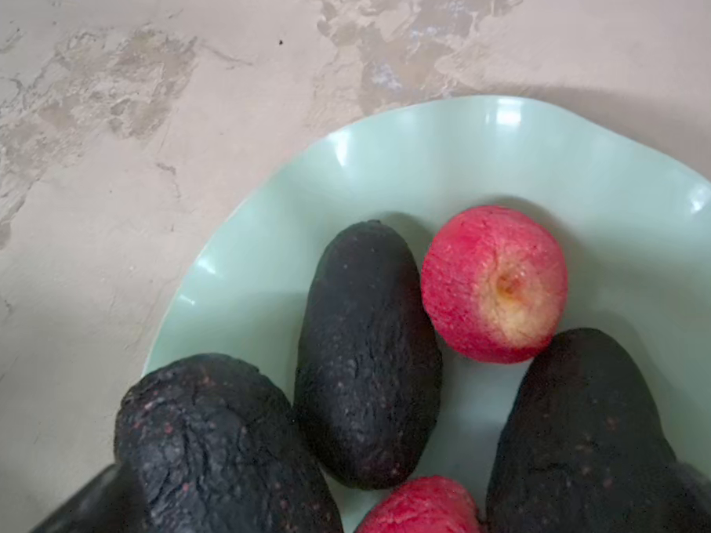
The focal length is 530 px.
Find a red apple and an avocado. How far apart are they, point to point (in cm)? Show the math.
Red apple: at (495, 262), depth ≈ 18.4 cm
Avocado: at (369, 348), depth ≈ 18.9 cm
Offset in the image plane ≈ 5.3 cm
Depth offset = 18.9 - 18.4 = 0.5 cm
Total distance = √(offset in the image plane² + depth offset²) = √(5.3² + 0.5²) = 5.3 cm
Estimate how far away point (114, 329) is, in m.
0.29
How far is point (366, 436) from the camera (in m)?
0.18
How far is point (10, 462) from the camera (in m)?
0.28
